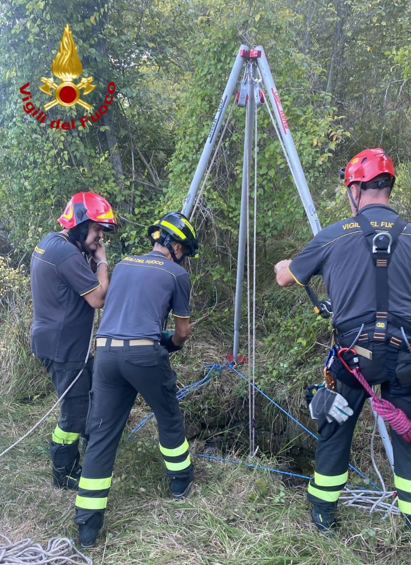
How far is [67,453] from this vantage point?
3545 mm

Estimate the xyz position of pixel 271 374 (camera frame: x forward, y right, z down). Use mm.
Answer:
(4965, 727, 1016)

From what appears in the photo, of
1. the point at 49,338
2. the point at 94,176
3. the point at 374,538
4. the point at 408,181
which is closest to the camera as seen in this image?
the point at 374,538

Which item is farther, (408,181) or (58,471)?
(408,181)

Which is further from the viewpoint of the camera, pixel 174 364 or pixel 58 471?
pixel 174 364

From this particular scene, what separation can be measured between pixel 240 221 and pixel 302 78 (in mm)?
2348

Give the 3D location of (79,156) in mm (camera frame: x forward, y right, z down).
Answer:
(6066, -1699, -1696)

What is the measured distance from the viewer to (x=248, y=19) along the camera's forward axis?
501cm

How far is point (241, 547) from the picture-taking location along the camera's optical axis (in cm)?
279

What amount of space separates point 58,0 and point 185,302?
4.72 meters

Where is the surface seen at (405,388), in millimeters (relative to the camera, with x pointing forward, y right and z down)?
(2605, 1158, 615)

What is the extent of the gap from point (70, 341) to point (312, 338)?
103 inches

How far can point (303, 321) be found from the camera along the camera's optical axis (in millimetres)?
5020

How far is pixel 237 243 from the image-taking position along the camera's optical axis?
609 centimetres

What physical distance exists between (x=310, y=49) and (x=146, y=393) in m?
8.02

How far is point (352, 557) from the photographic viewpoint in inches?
105

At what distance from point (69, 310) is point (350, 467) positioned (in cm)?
274

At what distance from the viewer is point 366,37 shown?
28.0ft

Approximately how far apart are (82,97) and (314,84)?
15.6 ft

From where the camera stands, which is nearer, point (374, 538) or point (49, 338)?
point (374, 538)

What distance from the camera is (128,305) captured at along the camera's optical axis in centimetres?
302

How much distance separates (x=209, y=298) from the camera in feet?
20.1

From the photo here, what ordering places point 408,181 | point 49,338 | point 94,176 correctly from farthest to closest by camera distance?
point 94,176
point 408,181
point 49,338
